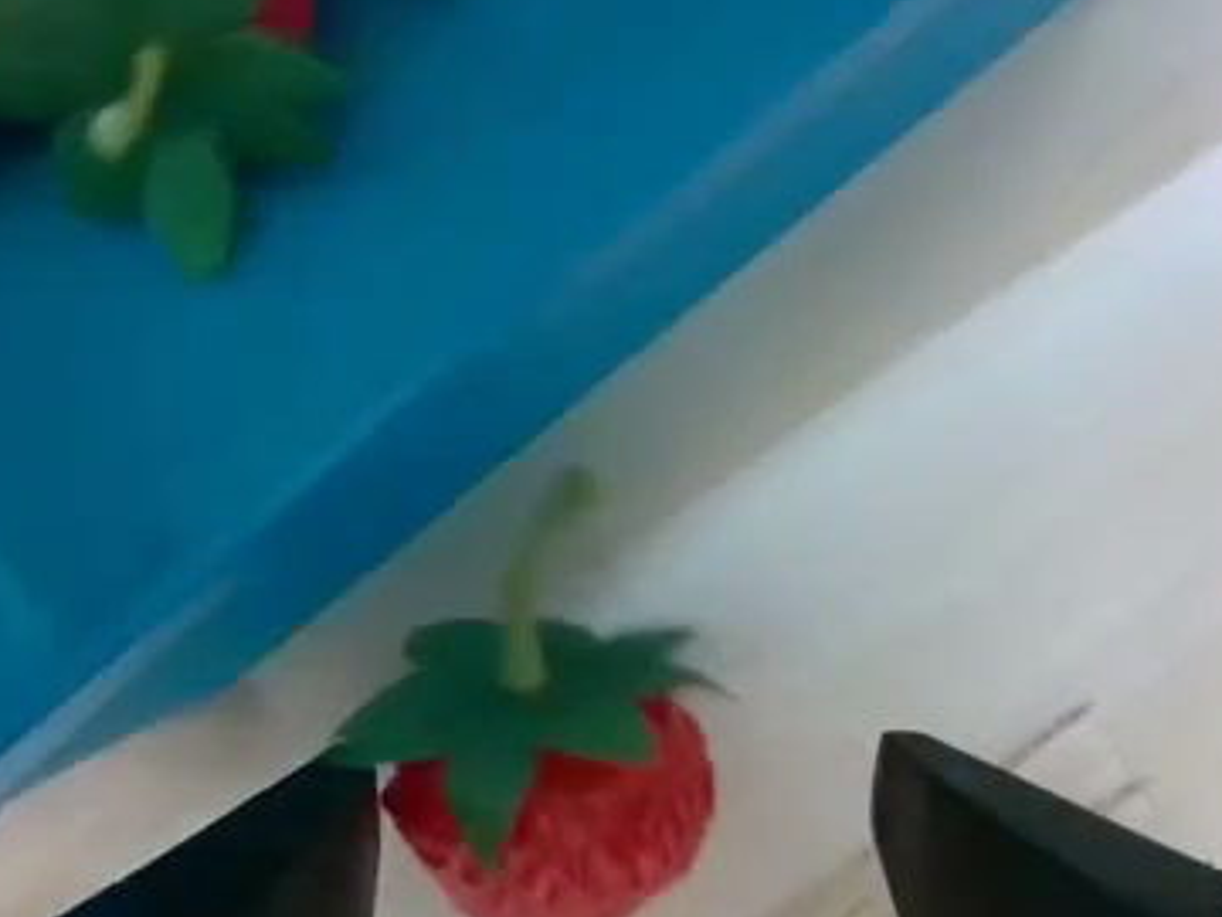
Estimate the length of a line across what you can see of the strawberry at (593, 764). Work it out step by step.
Physical size ≈ 3.7 cm
Edges: (452, 623), (690, 860)
Size in pixels = √((690 − 452)² + (860 − 623)²) = 336 px
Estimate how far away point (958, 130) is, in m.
0.13
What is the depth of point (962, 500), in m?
0.12
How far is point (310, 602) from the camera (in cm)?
11.9
